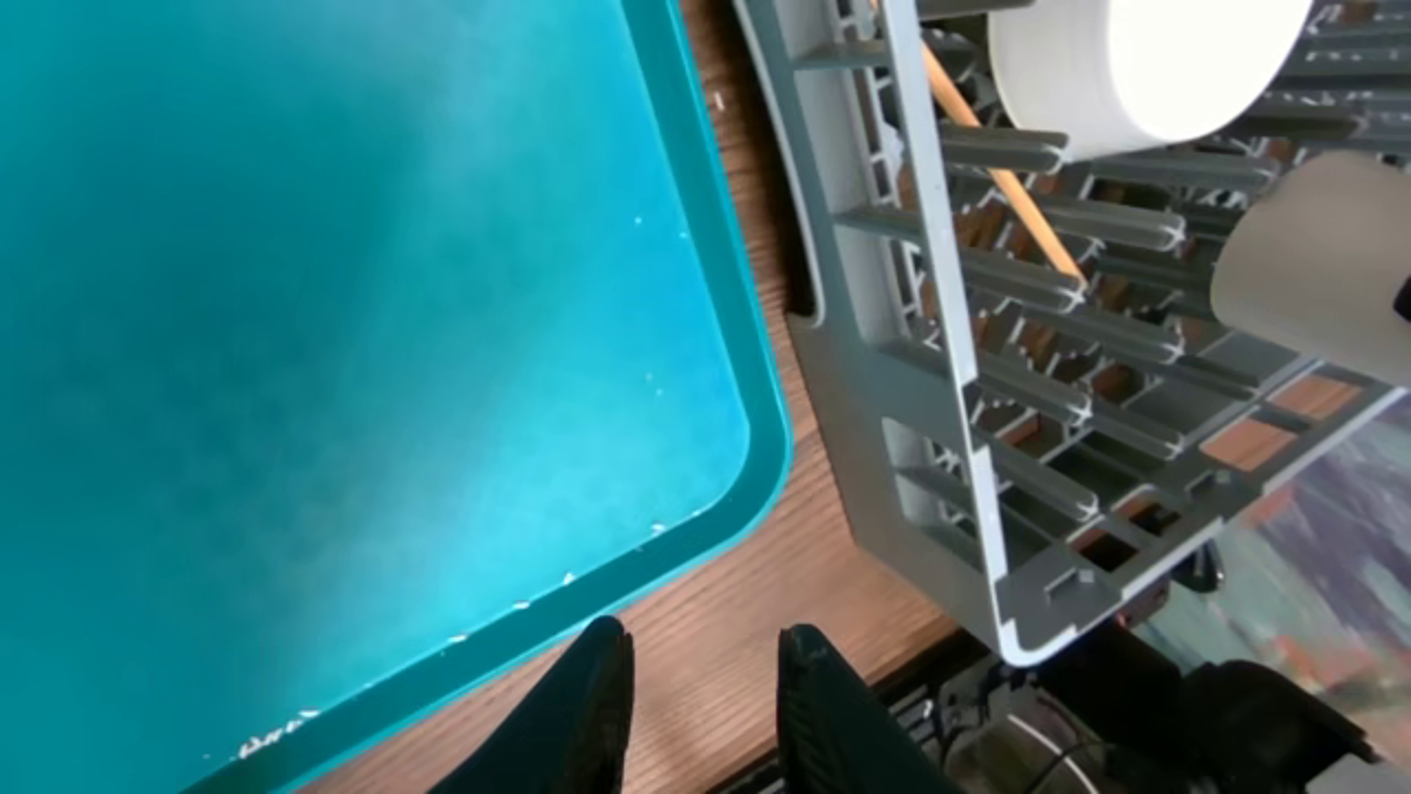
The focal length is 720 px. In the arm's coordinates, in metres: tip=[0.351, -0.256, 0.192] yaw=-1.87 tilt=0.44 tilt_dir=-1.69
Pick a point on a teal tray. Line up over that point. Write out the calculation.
Teal tray: pixel (393, 422)
Going straight down, the gripper lands at: (482, 307)
Offset right in the image: about -0.036 m
Offset up in the image: about -0.040 m
Image right, in the arm's axes = (cos(yaw), sin(yaw)) = (cos(-1.87), sin(-1.87)) = (-0.295, -0.956)
Image up, in the arm's axes = (-sin(yaw), cos(yaw)) = (0.956, -0.295)
Move = offset right * image right + offset up * image up = -0.036 * (-0.295, -0.956) + (-0.040) * (0.956, -0.295) = (-0.028, 0.046) m
Target = tip + move = (0.351, -0.256) + (-0.028, 0.046) = (0.323, -0.210) m
Distance to move = sqrt((-0.028)^2 + 0.046^2) = 0.054 m
Lined up before the move (within 0.02 m)? 0.054 >= 0.02, so no
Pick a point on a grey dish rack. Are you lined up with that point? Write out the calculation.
Grey dish rack: pixel (982, 508)
Going straight down, the gripper lands at: (482, 307)
Offset right in the image: about 0.157 m
Offset up in the image: about -0.067 m
Image right, in the arm's axes = (cos(yaw), sin(yaw)) = (cos(-1.87), sin(-1.87)) = (-0.295, -0.956)
Image up, in the arm's axes = (-sin(yaw), cos(yaw)) = (0.956, -0.295)
Move = offset right * image right + offset up * image up = 0.157 * (-0.295, -0.956) + (-0.067) * (0.956, -0.295) = (-0.110, -0.130) m
Target = tip + move = (0.351, -0.256) + (-0.110, -0.130) = (0.241, -0.386) m
Distance to move = sqrt((-0.110)^2 + (-0.130)^2) = 0.170 m
Lined up (within 0.02 m)? 0.170 >= 0.02, so no
